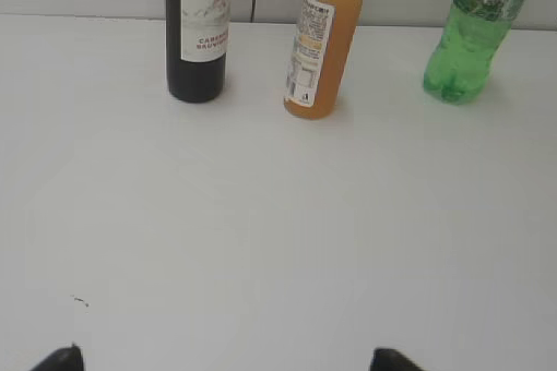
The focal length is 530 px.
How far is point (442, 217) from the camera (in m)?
0.453
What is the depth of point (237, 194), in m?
0.457
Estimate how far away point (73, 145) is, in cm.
48.1
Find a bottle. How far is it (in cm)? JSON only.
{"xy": [196, 22], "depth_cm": 46.8}
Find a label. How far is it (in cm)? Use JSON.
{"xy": [315, 24], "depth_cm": 45.5}
